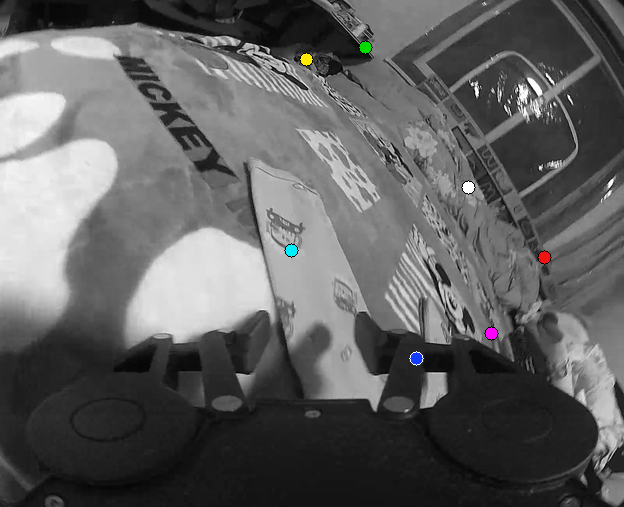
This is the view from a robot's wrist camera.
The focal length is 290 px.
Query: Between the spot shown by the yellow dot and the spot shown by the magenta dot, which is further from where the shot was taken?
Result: The spot shown by the yellow dot is further away.
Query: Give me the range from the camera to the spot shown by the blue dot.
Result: 7.9 cm or so.
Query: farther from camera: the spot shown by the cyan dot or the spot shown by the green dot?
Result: The spot shown by the green dot is deeper.
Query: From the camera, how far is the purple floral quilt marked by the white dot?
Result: Somewhere near 138.0 cm.
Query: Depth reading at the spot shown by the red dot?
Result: 144.1 cm, roughly.
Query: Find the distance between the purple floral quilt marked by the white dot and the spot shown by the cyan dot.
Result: Approximately 149.6 cm.
